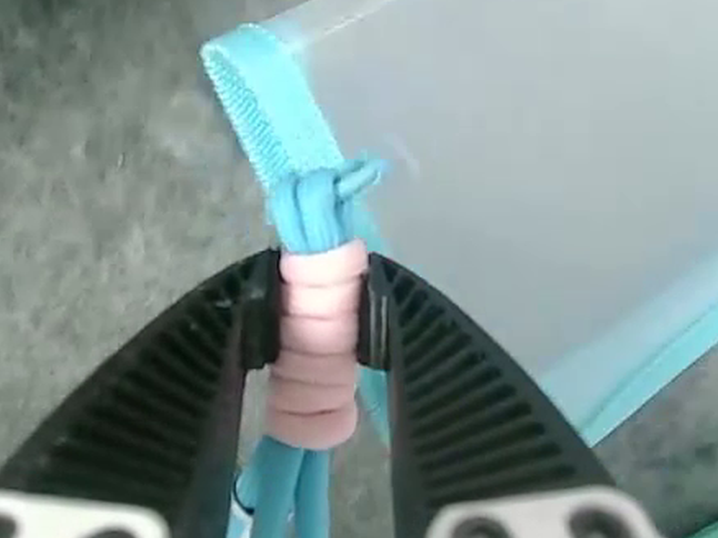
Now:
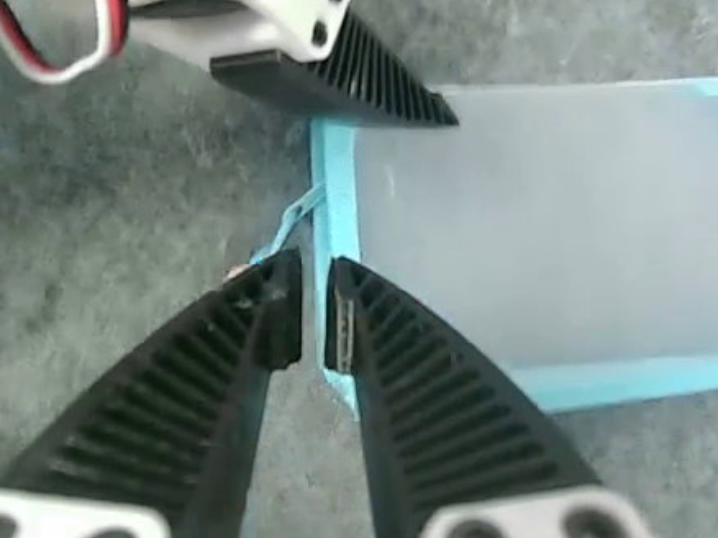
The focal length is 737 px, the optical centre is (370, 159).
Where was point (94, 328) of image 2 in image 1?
out of view
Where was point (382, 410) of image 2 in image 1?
on the gripper
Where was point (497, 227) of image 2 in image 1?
[445, 48]
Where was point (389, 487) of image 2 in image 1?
on the gripper
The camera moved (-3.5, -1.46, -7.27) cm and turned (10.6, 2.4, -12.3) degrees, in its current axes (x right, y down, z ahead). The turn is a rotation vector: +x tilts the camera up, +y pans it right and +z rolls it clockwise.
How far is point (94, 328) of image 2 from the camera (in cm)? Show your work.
In image 1: out of view, so can't triangulate
Depth by eye ≈ 26.0 cm
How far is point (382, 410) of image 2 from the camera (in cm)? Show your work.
In image 1: it moves with the camera, so can't triangulate
Depth by eye ≈ 9.6 cm
